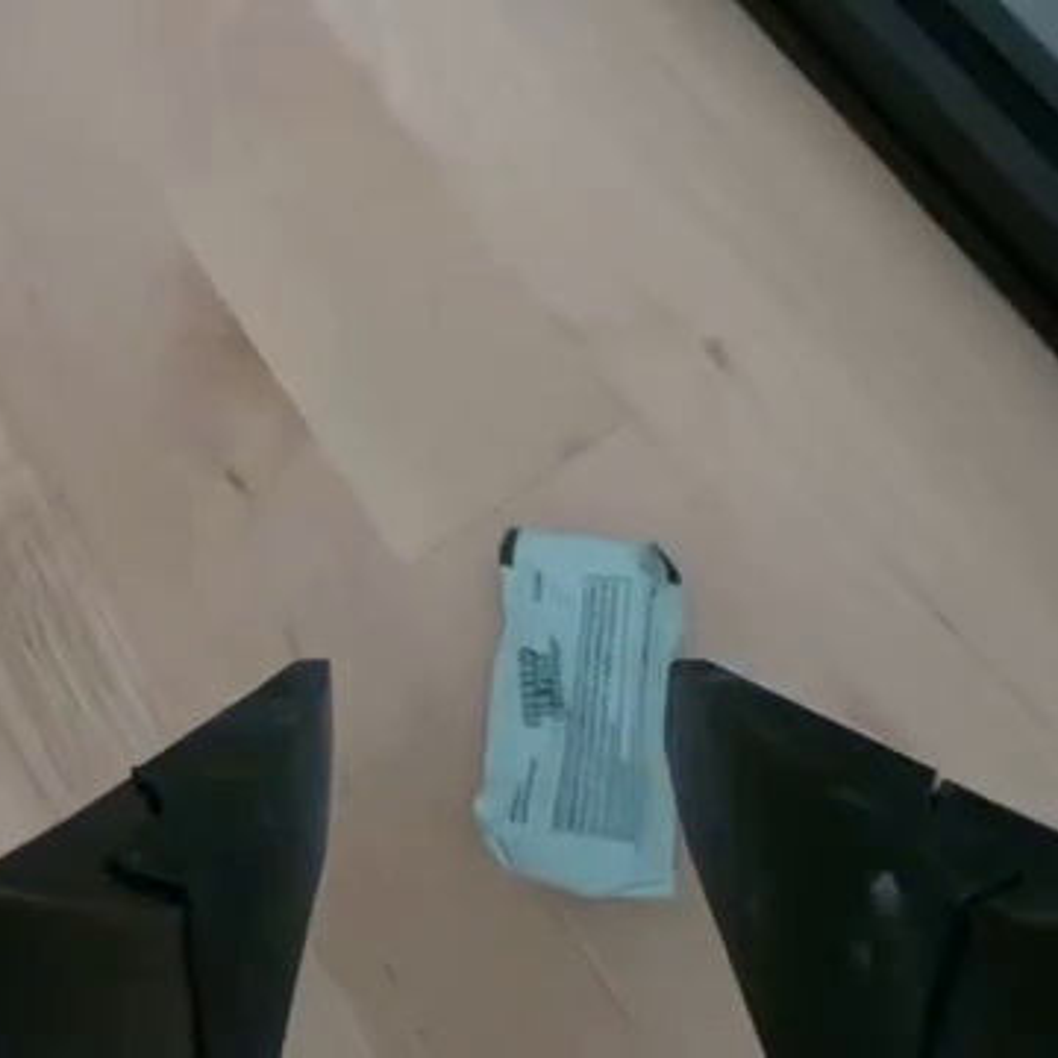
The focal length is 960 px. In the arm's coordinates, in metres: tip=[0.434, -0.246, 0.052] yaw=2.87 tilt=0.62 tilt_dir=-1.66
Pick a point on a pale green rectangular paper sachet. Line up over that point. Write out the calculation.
Pale green rectangular paper sachet: at (580, 792)
Going straight down, the gripper lands at: (507, 722)
Offset right in the image ≈ 0.012 m
Offset up in the image ≈ -0.010 m
Image right, in the arm's axes = (cos(yaw), sin(yaw)) = (cos(2.87), sin(2.87)) = (-0.963, 0.268)
Image up, in the arm's axes = (-sin(yaw), cos(yaw)) = (-0.268, -0.963)
Move = offset right × image right + offset up × image up = 0.012 × (-0.963, 0.268) + (-0.010) × (-0.268, -0.963) = (-0.009, 0.013) m
New position = tip + move = (0.434, -0.246) + (-0.009, 0.013) = (0.425, -0.233) m
Length of the move = √((-0.009)² + 0.013²) = 0.016 m
Already lined up (within 0.02 m)? 0.016 < 0.02, so yes
